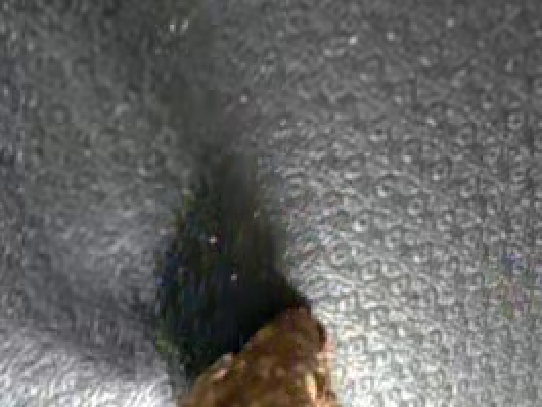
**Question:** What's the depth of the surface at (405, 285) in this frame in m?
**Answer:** 0.107m.

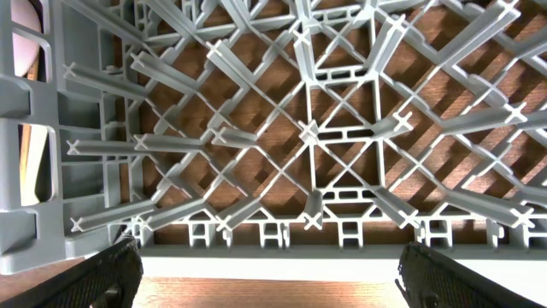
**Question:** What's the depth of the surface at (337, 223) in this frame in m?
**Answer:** 0.242m.

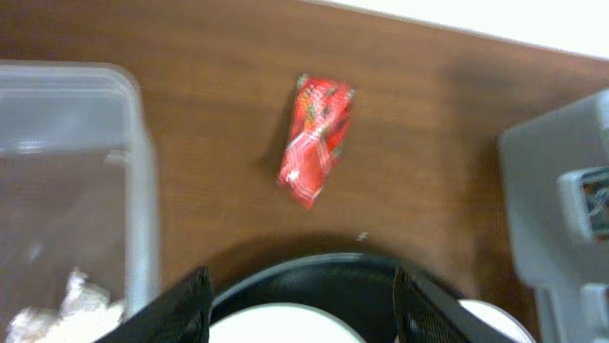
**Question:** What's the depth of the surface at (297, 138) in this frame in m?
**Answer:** 0.290m.

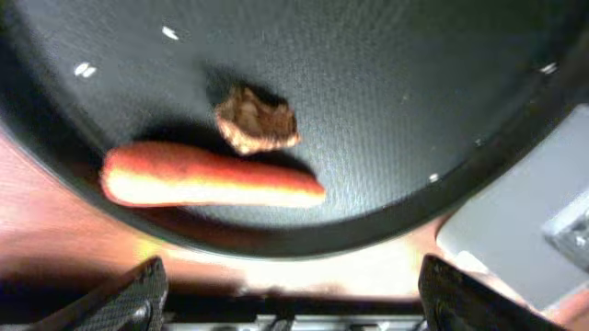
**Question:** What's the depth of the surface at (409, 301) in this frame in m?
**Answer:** 0.391m.

